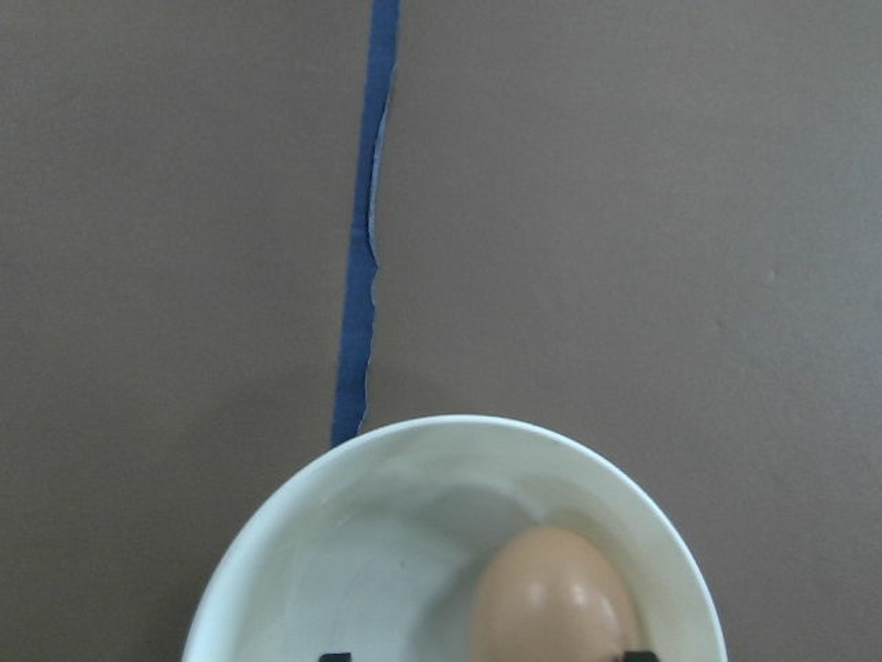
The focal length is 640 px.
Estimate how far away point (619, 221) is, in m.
0.217
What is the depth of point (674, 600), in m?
0.172
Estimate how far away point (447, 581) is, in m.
0.187
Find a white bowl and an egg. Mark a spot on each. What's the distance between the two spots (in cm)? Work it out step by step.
White bowl: at (363, 557), depth ≈ 18.4 cm
Egg: at (546, 568), depth ≈ 17.0 cm
Gap across the image ≈ 5.0 cm
Depth gap = 18.4 - 17.0 = 1.4 cm
Distance = √(gap across the image² + depth gap²) = √(5.0² + 1.4²) = 5.2 cm
